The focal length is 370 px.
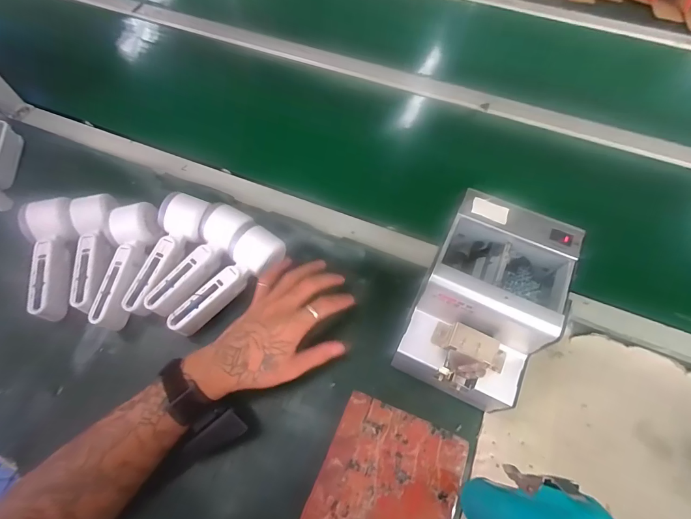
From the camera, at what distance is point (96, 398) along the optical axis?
47.6cm

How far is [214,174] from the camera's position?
1.907 feet

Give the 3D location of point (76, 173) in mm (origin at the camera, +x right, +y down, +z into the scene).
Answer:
(-415, -132, 569)

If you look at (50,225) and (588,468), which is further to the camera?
(50,225)

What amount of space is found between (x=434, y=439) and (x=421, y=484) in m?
0.043

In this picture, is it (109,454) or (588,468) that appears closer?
(109,454)

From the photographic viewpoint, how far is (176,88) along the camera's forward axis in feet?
2.729

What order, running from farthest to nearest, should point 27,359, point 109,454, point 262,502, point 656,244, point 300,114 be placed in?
point 300,114, point 656,244, point 27,359, point 262,502, point 109,454

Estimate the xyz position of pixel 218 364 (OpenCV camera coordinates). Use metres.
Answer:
(-0.131, 0.107, 0.379)

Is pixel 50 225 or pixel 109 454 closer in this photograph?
pixel 109 454

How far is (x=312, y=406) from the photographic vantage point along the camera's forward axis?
0.431 metres

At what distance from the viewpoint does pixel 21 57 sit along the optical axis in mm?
651

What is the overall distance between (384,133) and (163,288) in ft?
3.466

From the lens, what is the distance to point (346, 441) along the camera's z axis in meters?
0.375

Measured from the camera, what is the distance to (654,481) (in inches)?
15.41

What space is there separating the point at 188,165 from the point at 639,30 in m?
0.982

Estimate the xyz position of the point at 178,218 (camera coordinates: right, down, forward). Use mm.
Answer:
(-213, -52, 471)

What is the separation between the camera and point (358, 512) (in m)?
0.348

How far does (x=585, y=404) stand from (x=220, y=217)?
1.619 ft

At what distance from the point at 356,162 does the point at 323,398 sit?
1.013 m

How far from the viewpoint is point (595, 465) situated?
1.309ft

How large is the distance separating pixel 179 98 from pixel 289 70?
0.367 meters

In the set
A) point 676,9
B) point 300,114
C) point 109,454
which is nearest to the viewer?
point 109,454
